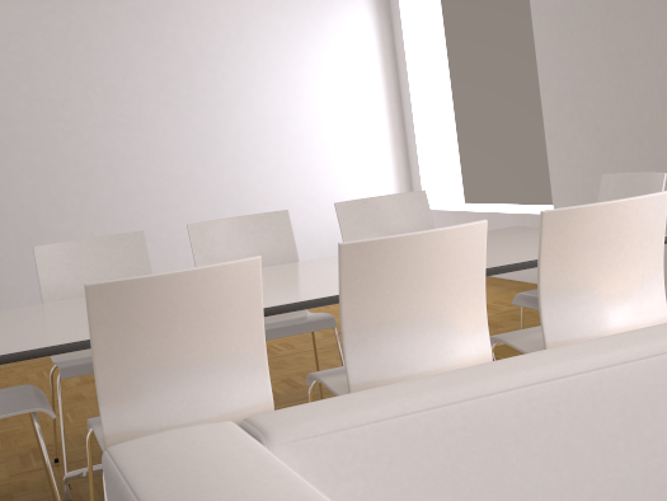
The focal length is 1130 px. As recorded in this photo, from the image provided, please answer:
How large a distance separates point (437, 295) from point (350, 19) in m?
6.92

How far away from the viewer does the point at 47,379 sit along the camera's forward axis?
702cm

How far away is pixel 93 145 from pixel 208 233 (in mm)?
4420

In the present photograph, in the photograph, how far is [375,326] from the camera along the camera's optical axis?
10.9ft

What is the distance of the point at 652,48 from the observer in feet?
21.0

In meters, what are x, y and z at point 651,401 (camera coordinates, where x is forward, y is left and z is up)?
(1.62, -0.46, -0.22)

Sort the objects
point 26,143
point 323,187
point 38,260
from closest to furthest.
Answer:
point 38,260, point 26,143, point 323,187

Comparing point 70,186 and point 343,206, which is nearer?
point 343,206

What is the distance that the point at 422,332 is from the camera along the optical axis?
11.0 feet

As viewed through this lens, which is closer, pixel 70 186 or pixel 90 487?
pixel 90 487

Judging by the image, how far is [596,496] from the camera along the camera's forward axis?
5.17 feet

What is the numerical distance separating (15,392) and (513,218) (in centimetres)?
503

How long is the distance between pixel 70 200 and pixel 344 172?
7.67ft

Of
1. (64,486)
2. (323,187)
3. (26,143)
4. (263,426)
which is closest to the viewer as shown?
(263,426)

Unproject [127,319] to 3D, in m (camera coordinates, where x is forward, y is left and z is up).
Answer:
(3.05, 0.54, -0.18)

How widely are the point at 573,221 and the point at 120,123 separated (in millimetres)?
6485

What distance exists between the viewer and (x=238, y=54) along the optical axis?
31.6 ft

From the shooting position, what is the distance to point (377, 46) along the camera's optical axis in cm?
1002

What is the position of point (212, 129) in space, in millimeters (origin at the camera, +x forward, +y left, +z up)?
(9596, 1010, 1025)

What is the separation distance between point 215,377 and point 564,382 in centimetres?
171

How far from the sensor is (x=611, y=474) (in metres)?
1.59

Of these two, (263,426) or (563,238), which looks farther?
(563,238)

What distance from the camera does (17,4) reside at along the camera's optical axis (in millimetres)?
9056
